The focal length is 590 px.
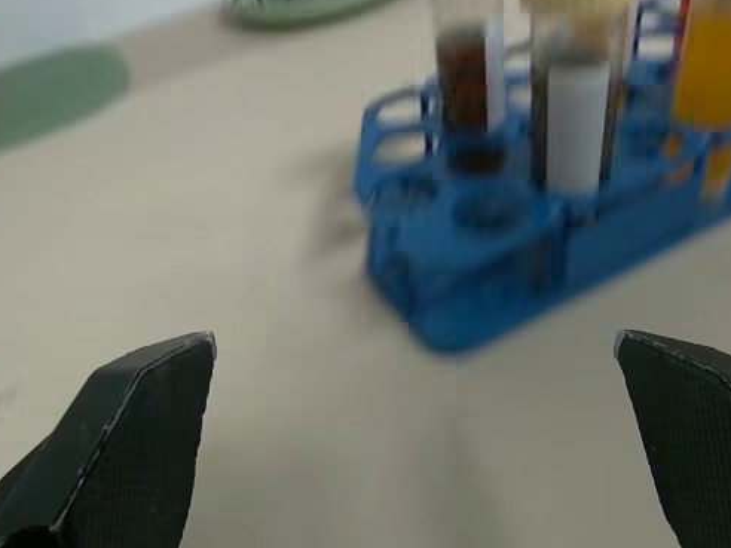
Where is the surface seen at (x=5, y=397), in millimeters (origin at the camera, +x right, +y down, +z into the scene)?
(-156, 54, 251)

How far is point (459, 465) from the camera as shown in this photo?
0.605 ft

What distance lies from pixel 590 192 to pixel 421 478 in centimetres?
11.8

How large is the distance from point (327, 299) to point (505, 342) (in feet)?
0.260

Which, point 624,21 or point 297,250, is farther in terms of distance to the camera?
point 297,250

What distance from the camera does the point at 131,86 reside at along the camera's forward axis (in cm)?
52.5

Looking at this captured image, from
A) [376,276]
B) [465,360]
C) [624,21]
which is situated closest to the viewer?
[624,21]

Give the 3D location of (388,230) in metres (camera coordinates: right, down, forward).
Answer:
(0.008, -0.015, 0.215)

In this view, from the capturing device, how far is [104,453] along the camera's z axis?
0.205ft

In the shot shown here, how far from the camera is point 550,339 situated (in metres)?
0.221

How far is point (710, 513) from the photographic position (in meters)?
0.074

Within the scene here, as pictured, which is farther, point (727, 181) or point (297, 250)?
point (297, 250)

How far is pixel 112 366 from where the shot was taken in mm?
78

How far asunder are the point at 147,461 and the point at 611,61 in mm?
179

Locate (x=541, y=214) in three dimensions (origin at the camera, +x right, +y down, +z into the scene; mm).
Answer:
(63, -21, 213)

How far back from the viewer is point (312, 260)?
27.9 centimetres

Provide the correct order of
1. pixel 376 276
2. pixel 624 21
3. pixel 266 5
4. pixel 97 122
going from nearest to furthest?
pixel 624 21, pixel 376 276, pixel 97 122, pixel 266 5

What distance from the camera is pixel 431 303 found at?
235 mm

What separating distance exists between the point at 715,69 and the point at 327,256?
0.559 ft

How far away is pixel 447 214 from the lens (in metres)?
0.218

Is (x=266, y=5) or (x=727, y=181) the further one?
(x=266, y=5)

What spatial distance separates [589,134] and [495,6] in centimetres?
6.9
